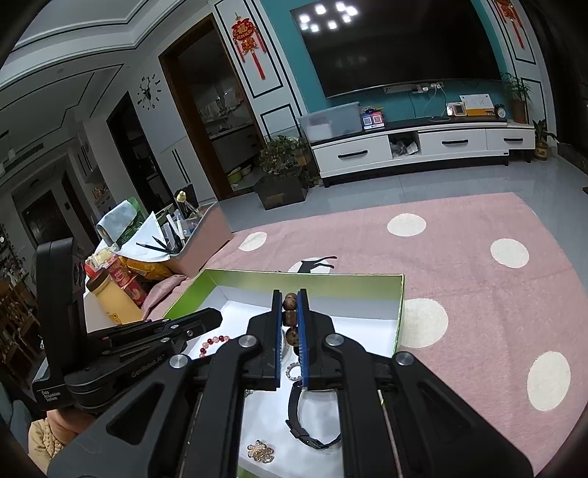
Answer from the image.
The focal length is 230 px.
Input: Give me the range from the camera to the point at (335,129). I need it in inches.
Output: The camera is 60.4 in from the point at (335,129).
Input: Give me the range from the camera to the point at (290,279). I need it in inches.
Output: The camera is 9.9 in from the point at (290,279).
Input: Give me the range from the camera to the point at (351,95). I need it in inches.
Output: The camera is 62.0 in from the point at (351,95).
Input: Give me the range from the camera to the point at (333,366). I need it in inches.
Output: The camera is 2.7 in from the point at (333,366).
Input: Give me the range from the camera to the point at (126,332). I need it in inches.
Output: The camera is 5.8 in from the point at (126,332).
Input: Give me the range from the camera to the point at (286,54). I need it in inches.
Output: The camera is 58.3 in from the point at (286,54).
